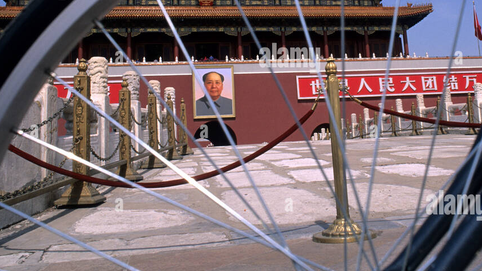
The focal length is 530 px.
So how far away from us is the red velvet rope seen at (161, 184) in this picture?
2.22 metres.
